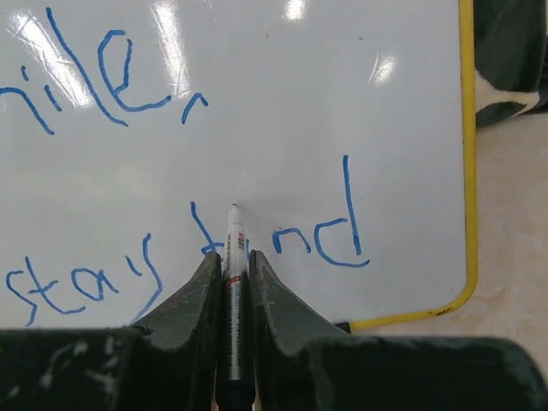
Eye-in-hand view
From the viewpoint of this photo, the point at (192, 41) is 0.182 m away.
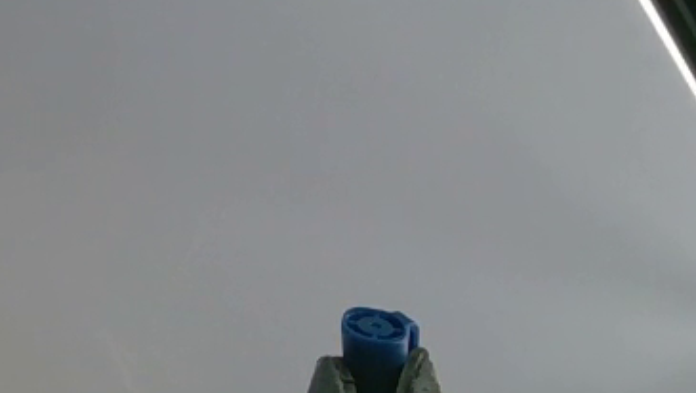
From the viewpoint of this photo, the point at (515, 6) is 0.866 m away.
